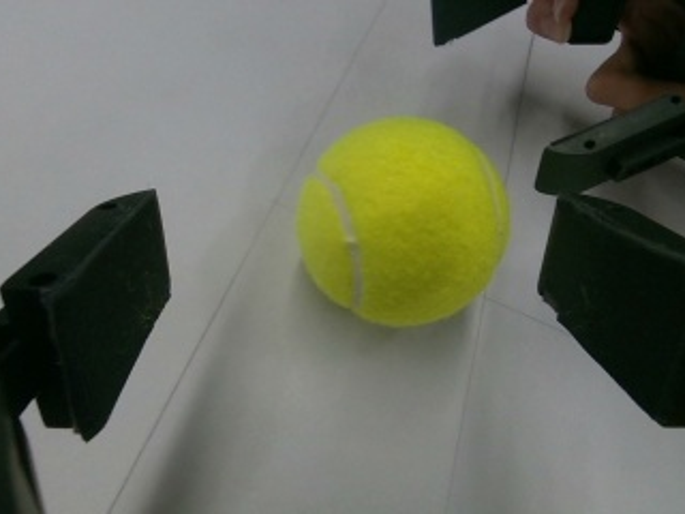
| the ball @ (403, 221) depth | 121 mm. |
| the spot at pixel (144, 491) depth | 124 mm. |
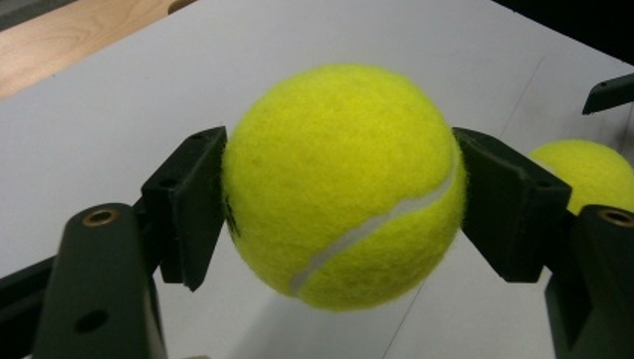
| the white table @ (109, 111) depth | 234 mm. |
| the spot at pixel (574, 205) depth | 185 mm. |
